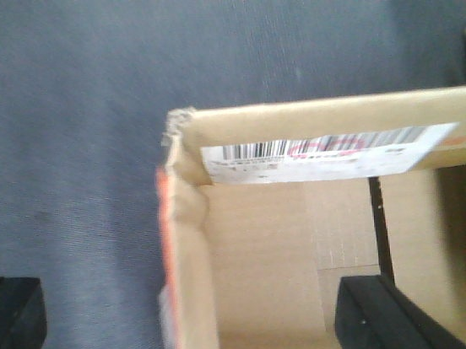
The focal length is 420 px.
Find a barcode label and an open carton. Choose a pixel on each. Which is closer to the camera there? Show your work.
Barcode label: at (322, 152), depth ≈ 17.9 cm
Open carton: at (280, 254), depth ≈ 30.4 cm
Compare the depths: 17.9 < 30.4
Closer: barcode label
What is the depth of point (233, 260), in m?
0.302
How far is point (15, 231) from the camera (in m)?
0.310
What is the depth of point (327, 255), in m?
0.303
